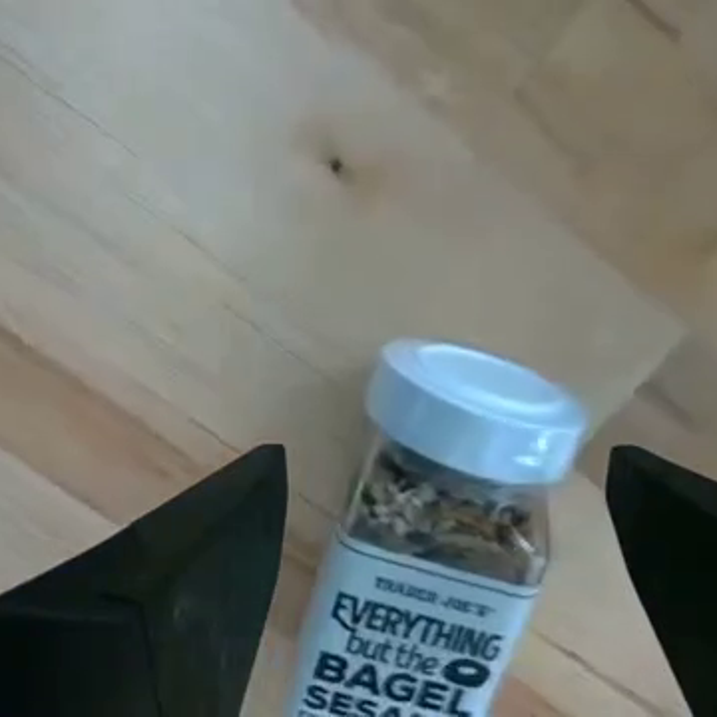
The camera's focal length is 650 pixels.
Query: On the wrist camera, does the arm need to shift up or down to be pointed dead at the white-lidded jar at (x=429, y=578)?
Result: Down
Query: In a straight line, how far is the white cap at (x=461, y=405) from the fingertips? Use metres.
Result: 0.022 m
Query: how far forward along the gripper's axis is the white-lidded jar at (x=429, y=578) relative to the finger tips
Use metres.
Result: 0.006 m
